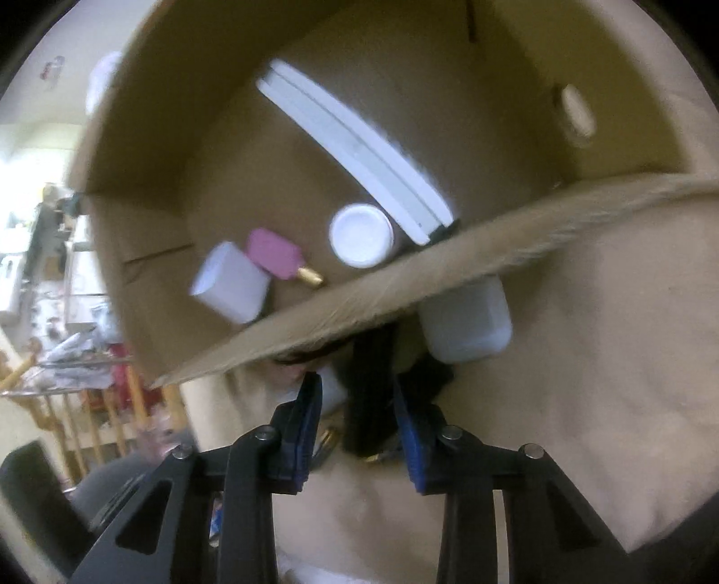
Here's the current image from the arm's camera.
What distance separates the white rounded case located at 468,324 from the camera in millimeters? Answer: 109 mm from the camera.
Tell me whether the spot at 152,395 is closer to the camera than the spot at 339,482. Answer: No.
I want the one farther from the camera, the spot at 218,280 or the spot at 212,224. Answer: The spot at 212,224 is deeper.
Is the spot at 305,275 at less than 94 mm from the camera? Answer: No.
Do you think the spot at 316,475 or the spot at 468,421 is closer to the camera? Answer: It's the spot at 468,421.
